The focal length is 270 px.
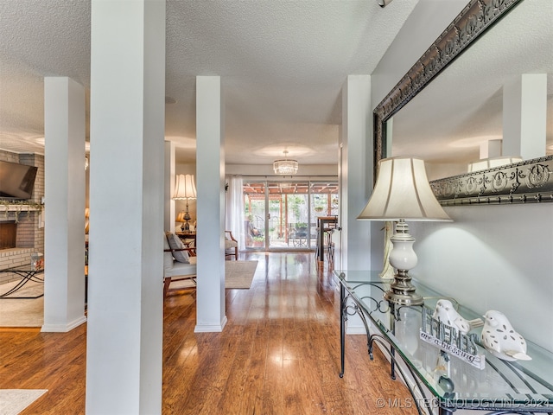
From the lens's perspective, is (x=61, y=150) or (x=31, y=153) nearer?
(x=61, y=150)

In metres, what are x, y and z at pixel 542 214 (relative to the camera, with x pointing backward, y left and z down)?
(-0.86, -0.86, 0.02)

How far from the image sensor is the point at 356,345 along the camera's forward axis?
2.32 metres

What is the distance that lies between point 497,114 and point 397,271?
815 mm

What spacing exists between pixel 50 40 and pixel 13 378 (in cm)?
247

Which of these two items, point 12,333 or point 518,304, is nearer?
point 518,304

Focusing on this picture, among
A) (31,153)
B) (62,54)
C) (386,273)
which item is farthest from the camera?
(31,153)

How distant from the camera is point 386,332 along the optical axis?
3.45 feet

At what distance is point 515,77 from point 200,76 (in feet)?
7.87

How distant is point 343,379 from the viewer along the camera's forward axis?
5.95 feet

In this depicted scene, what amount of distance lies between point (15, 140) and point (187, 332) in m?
5.32

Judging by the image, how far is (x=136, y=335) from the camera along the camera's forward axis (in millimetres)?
981

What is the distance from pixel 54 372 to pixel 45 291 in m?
1.04

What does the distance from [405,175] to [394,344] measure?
2.53ft

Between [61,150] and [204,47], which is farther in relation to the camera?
[61,150]

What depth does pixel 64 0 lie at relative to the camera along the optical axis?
163 cm

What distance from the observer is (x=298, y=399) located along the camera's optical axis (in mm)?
1610

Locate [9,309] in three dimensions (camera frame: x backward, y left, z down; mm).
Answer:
(-3082, 3101, 1187)

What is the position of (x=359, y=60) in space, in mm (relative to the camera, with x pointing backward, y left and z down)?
(-2268, -711, -1257)

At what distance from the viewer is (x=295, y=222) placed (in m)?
7.79

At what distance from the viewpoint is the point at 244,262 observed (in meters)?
5.79

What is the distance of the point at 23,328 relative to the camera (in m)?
2.64

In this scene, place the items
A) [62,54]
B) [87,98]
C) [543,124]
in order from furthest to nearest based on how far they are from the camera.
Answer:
[87,98], [62,54], [543,124]
